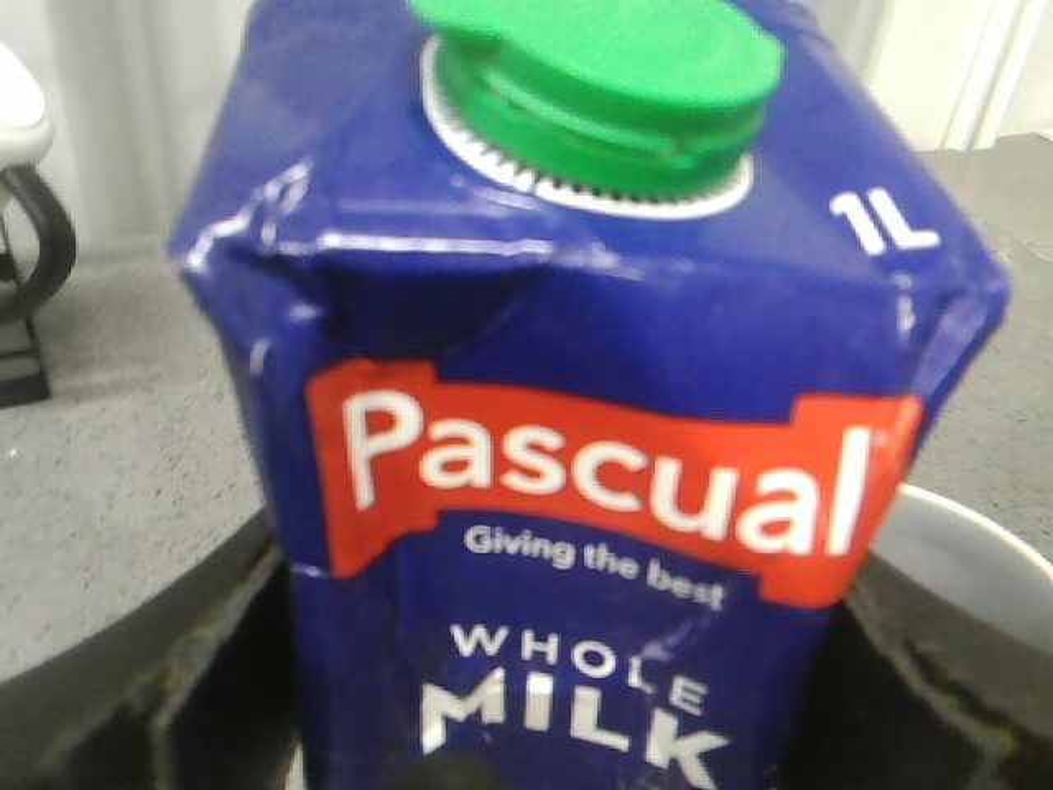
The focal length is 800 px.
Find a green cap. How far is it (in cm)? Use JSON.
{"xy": [634, 97], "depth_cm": 5.8}
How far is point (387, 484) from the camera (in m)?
0.068
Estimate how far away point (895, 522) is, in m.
0.198
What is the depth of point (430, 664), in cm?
7.9
